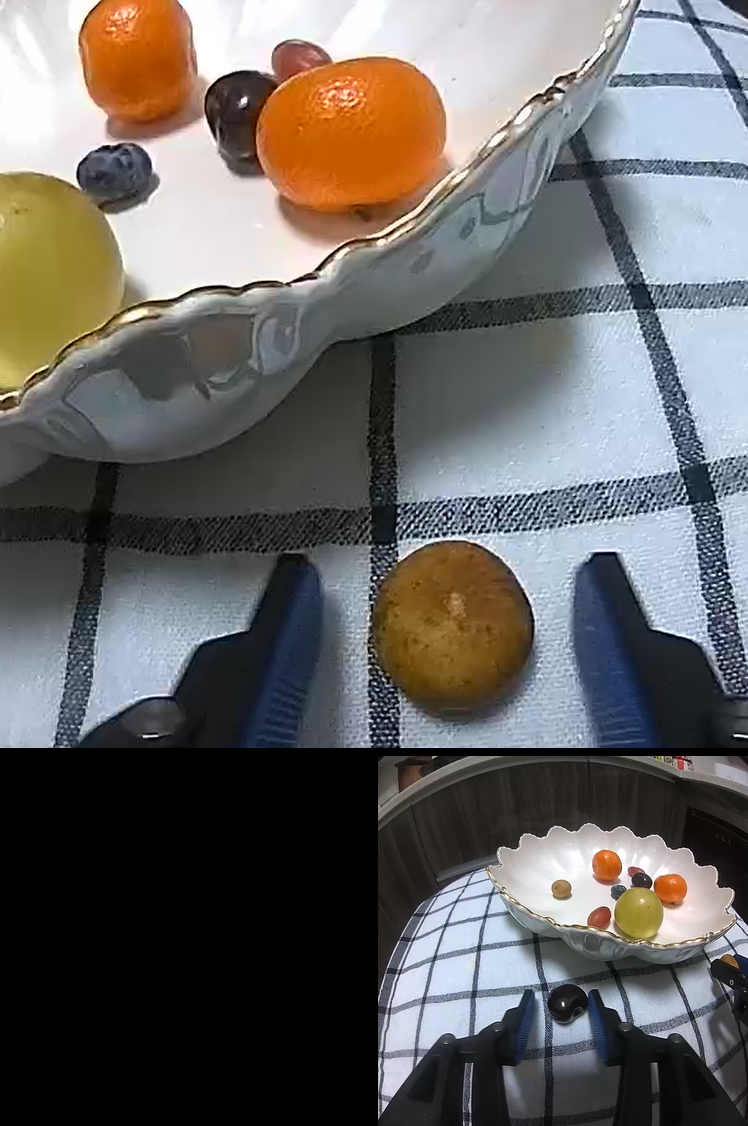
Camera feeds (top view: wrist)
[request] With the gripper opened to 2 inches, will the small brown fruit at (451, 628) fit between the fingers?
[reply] yes
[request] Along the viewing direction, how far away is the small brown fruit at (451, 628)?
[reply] 4.2 inches
